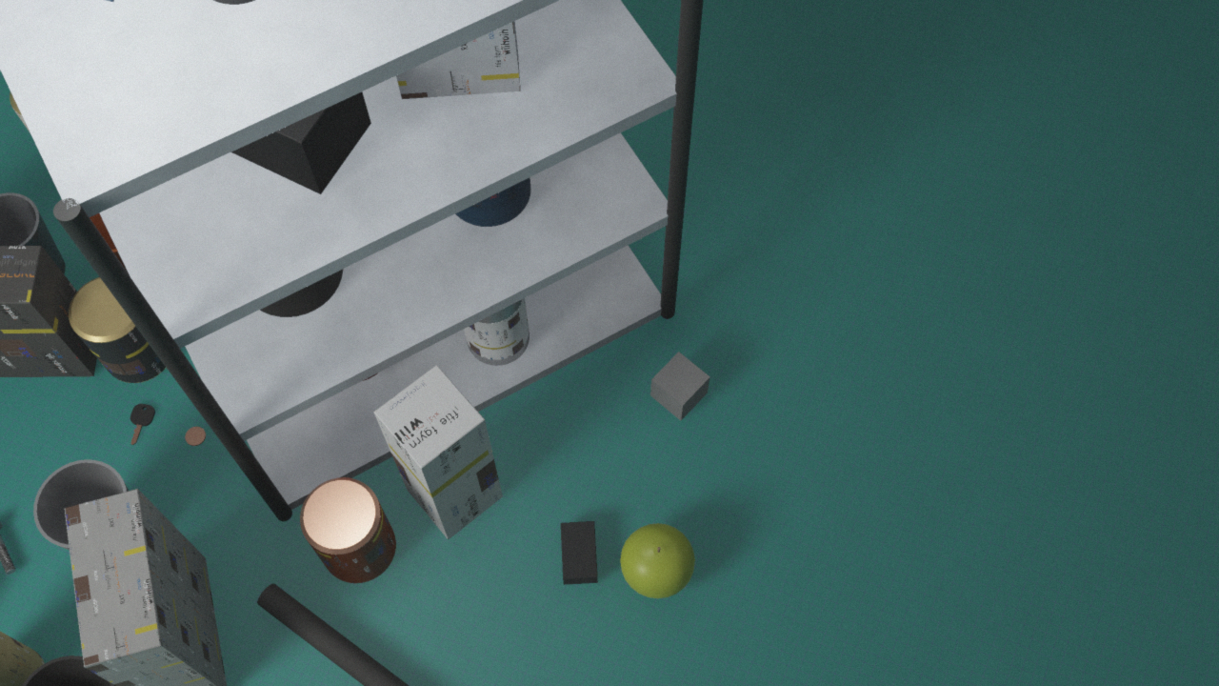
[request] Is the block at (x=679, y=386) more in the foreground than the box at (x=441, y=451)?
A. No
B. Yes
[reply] A
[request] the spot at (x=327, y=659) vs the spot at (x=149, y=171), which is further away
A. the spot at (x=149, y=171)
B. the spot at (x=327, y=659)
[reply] B
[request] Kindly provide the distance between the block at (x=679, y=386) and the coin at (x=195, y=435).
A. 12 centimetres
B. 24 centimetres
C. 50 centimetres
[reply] C
